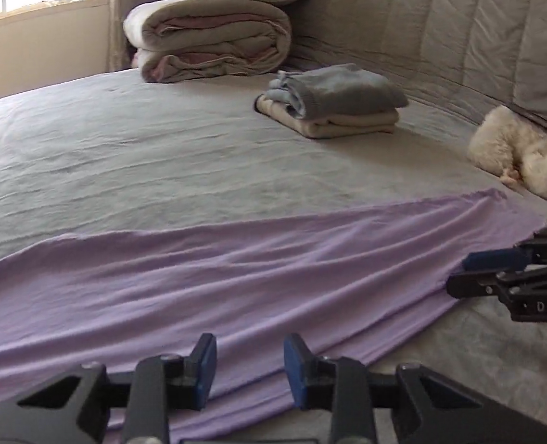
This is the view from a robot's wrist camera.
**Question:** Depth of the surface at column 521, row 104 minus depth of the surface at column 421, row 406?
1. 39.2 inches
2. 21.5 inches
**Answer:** 2

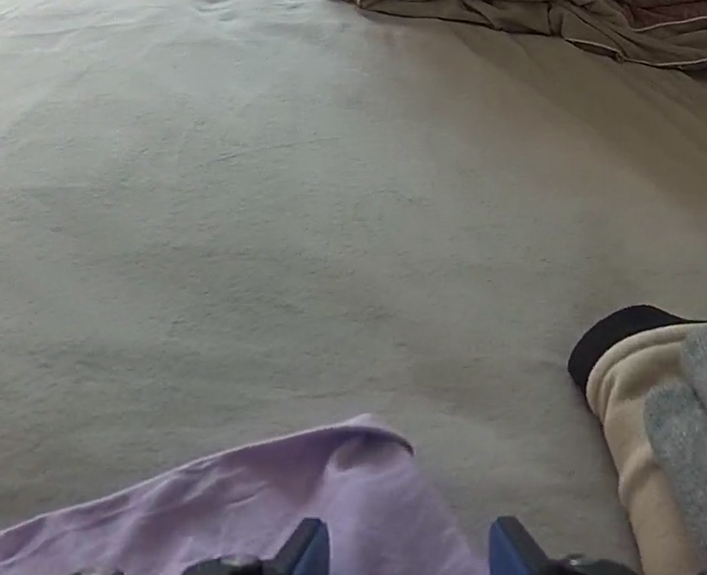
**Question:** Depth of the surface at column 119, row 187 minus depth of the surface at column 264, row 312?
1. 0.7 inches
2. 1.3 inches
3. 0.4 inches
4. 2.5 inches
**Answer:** 4

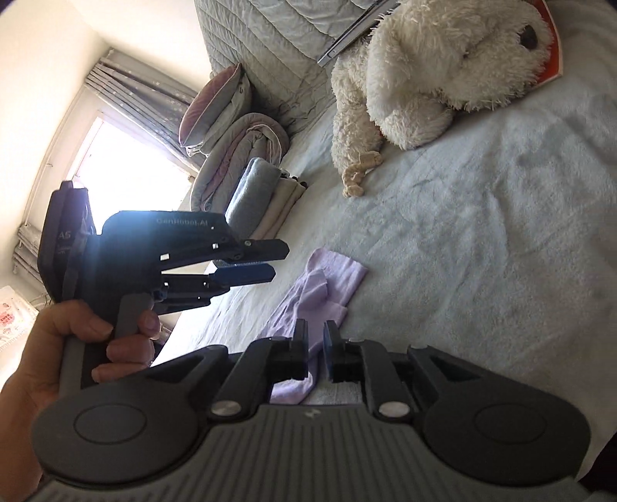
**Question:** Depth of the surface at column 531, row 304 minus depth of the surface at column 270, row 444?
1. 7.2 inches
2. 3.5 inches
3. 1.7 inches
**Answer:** 3

